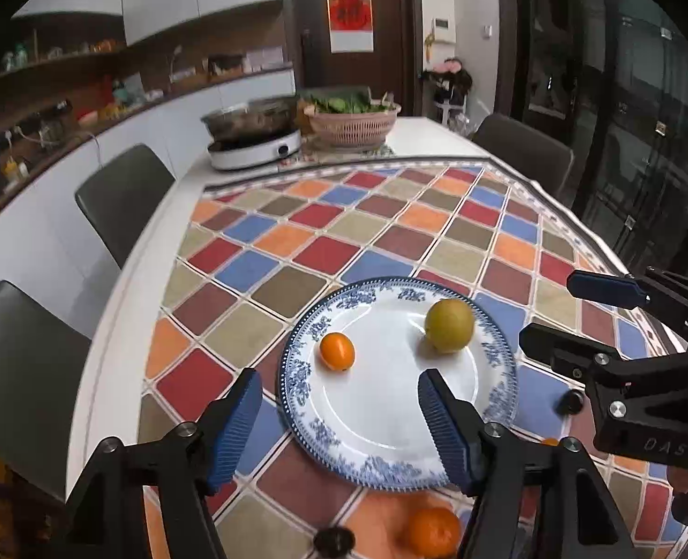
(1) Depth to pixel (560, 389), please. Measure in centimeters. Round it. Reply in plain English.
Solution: Looking through the camera, pixel (560, 389) is about 21 cm away.
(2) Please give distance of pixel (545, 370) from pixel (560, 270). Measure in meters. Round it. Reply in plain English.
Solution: The estimated distance from pixel (560, 270) to pixel (545, 370) is 0.19 m.
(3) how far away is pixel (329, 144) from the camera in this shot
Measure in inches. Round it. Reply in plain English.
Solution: The depth of pixel (329, 144) is 26 in.
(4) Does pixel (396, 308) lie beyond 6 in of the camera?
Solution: yes
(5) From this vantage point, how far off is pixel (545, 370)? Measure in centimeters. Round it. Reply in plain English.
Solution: In this image, the depth of pixel (545, 370) is roughly 23 cm.
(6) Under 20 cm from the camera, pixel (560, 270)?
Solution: no
